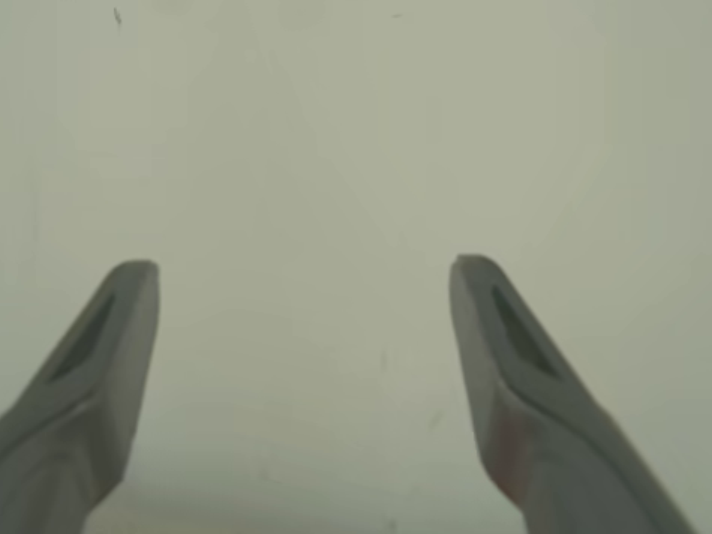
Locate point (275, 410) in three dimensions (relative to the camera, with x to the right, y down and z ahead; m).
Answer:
(-0.057, 0.101, 0.519)

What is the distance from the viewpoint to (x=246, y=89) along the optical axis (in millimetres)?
437

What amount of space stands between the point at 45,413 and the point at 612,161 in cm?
36.4

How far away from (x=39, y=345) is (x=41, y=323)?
0.066 feet

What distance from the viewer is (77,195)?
50.0 centimetres

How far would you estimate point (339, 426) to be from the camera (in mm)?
509

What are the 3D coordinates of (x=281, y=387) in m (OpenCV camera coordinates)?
(-0.052, 0.083, 0.510)

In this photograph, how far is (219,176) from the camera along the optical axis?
0.46 meters

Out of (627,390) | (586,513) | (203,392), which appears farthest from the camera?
(203,392)

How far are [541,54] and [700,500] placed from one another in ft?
0.93

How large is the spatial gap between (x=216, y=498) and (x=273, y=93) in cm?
31.5

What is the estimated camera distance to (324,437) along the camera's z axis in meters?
0.51

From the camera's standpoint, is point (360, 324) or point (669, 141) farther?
point (360, 324)

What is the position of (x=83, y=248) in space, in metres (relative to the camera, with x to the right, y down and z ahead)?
(-0.193, -0.014, 0.515)

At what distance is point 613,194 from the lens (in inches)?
15.75

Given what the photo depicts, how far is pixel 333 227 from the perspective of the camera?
455mm

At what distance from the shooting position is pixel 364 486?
1.704ft

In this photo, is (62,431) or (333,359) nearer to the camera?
(62,431)

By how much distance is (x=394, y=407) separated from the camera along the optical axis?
49.1 centimetres

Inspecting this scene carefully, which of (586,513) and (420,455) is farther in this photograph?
(420,455)

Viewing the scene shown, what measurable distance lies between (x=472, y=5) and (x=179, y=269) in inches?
10.03

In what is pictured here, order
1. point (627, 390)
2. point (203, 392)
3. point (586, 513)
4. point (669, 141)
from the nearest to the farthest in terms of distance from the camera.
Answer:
point (586, 513) → point (669, 141) → point (627, 390) → point (203, 392)

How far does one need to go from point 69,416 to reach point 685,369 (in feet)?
1.35
